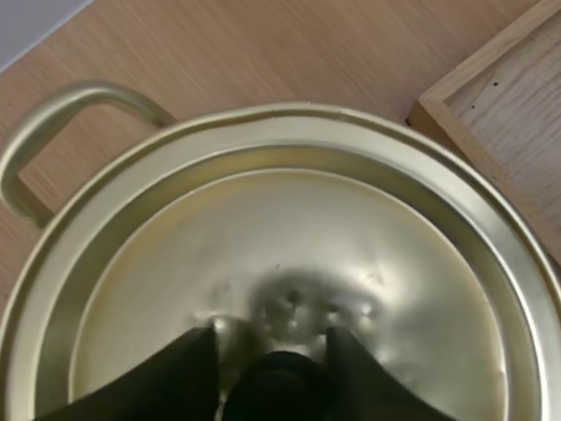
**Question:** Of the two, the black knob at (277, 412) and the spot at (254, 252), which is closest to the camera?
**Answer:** The black knob at (277, 412).

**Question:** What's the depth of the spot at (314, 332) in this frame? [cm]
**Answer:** 13.1 cm.

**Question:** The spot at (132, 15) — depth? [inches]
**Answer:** 9.2 in.

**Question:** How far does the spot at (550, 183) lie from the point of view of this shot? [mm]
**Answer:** 187 mm.

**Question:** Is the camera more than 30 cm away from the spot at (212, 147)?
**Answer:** No.

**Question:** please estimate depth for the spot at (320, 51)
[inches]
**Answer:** 8.6 in.

